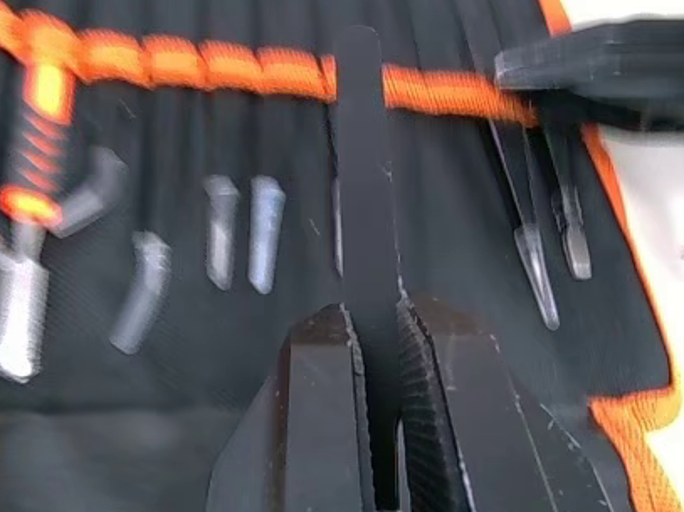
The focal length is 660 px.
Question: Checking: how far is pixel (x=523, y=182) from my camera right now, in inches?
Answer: 7.5 inches

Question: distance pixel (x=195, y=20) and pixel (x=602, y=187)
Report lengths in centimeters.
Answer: 12.6 centimeters

